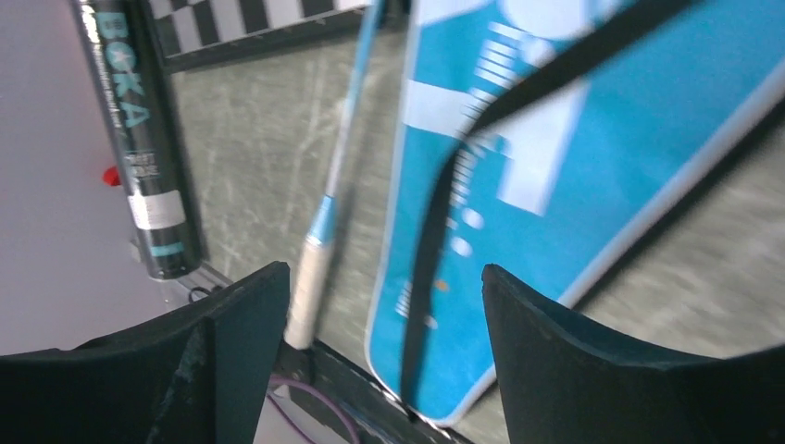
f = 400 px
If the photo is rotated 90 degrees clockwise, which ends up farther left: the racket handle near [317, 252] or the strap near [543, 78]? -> the racket handle
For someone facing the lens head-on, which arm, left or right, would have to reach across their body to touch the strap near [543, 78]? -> right
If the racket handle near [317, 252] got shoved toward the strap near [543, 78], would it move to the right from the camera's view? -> yes
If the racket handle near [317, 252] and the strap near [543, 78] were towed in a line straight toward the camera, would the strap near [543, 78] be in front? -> yes
